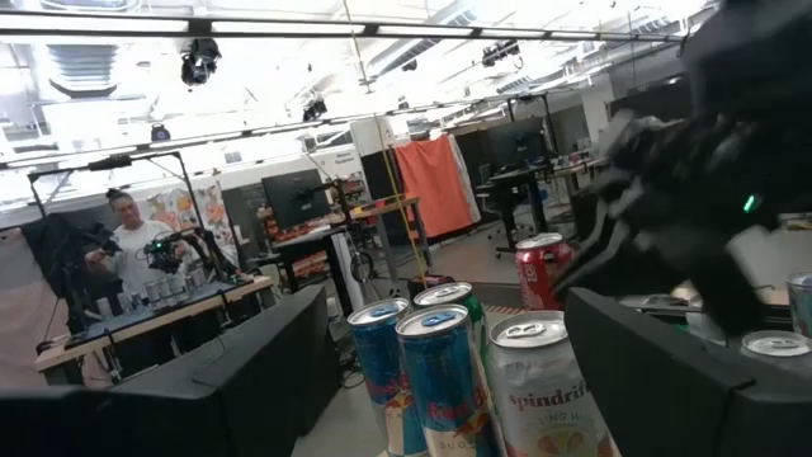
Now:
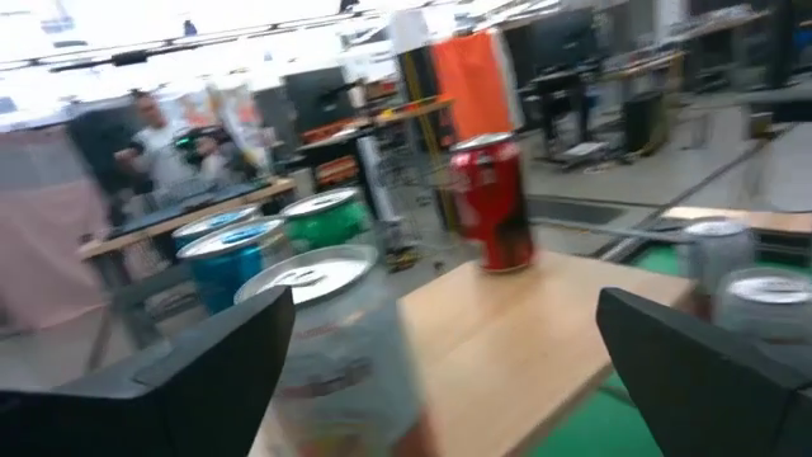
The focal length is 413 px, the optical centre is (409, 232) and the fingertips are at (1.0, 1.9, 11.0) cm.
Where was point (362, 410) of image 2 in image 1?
[582, 416]
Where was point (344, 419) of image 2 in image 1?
[571, 421]
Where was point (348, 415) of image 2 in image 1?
[574, 419]
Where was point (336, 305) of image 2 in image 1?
[562, 348]
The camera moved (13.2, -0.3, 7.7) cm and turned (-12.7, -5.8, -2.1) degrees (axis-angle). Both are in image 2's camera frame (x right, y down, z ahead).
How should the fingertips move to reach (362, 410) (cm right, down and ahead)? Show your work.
In image 1: (582, 416)
Lens distortion: small
Without the rotation = (582, 416) rotated by (12.7, 5.8, 2.1) degrees = (614, 327)
Shift in x = 614 − 362 = 252 px
Pixels from centre = 614 − 409 = 205 px
Depth = (focal length × move right − pixels from centre × move ahead) / shift = (413 × 13.2 − 205 × 7.7) / 252 = (5451.6 − 1578.5) / 252 = 3873.1 / 252 = 15.4 cm
Right of the camera = (x − centre x) × depth / focal length = (362 − 409) × 15.4 / 413 = -1.8 cm
Down from the camera = (y − centre y) × depth / focal length = (410 − 232) × 15.4 / 413 = 6.6 cm
From the fingertips = (right, down, depth) − fingertips = (-1.8, 6.6, 15.4) − (1.0, 1.9, 11.0) = (-2.8, 4.7, 4.4) cm
Between the fingers? no
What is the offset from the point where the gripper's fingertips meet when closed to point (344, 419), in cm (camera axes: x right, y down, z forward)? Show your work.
In image 1: (571, 421)
Lens distortion: small
Without the rotation = (571, 421) rotated by (12.7, 5.8, 2.1) degrees = (602, 331)
Shift in x = 602 − 344 = 258 px
Pixels from centre = 602 − 409 = 193 px
Depth = (focal length × move right − pixels from centre × move ahead) / shift = (413 × 13.2 − 193 × 7.7) / 258 = (5451.6 − 1486.1) / 258 = 3965.5 / 258 = 15.4 cm
Right of the camera = (x − centre x) × depth / focal length = (344 − 409) × 15.4 / 413 = -2.4 cm
Down from the camera = (y − centre y) × depth / focal length = (419 − 232) × 15.4 / 413 = 7.0 cm
From the fingertips = (right, down, depth) − fingertips = (-2.4, 7.0, 15.4) − (1.0, 1.9, 11.0) = (-3.4, 5.1, 4.4) cm
Between the fingers? no
